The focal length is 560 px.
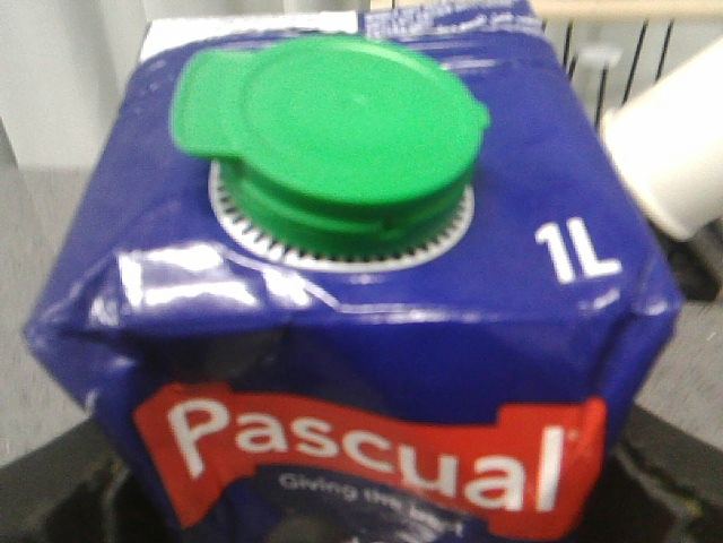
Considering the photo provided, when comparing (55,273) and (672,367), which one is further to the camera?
(672,367)

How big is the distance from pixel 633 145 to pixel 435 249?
0.30 meters

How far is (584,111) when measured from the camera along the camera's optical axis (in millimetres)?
77

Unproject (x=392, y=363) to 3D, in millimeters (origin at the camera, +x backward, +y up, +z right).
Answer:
(-60, -12, 3)

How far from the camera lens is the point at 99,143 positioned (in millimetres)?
545

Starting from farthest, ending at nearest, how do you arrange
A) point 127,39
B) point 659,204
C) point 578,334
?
point 127,39
point 659,204
point 578,334

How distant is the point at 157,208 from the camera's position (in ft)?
0.21

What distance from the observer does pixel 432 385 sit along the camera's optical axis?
0.203ft

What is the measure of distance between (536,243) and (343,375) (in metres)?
0.03

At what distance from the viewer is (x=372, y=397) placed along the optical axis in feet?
0.20

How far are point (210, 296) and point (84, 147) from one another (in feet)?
1.84

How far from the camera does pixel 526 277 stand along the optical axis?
0.06 m

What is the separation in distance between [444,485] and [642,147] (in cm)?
29.9

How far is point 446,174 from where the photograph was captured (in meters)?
0.06

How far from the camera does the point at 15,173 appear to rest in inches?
20.93

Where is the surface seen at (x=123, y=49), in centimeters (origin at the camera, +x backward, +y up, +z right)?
(-49.4, 17.5, -20.9)

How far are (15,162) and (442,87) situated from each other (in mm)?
612

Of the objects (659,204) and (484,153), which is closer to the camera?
(484,153)

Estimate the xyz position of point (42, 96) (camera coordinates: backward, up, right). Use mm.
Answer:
(-519, 140, -295)

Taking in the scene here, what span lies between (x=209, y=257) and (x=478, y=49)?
51 millimetres

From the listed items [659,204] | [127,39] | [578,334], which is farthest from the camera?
[127,39]

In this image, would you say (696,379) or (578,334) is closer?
(578,334)

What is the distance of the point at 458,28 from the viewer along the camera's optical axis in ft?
0.29
